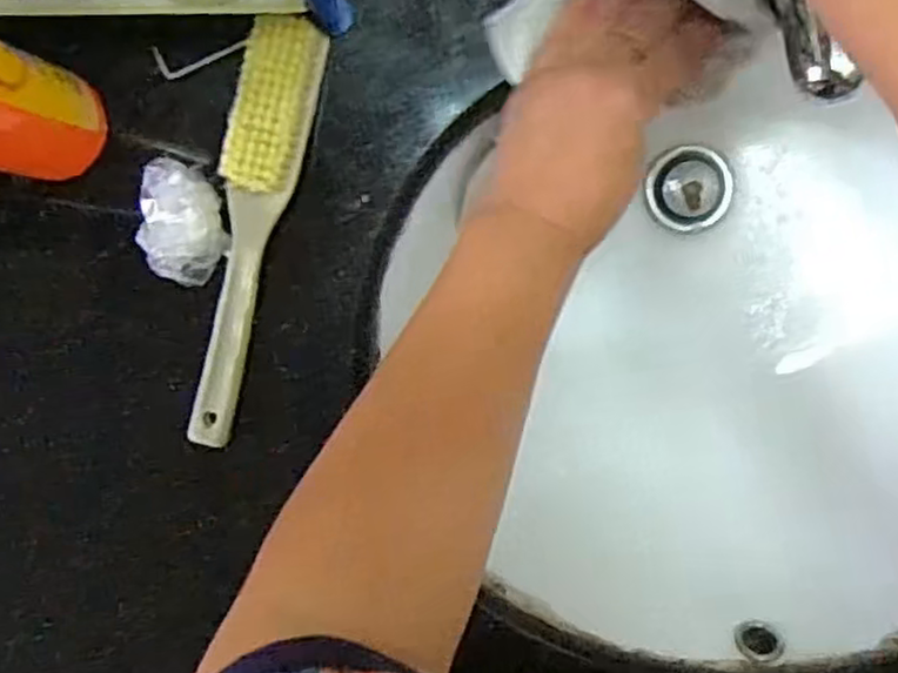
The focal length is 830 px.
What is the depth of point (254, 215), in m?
0.42
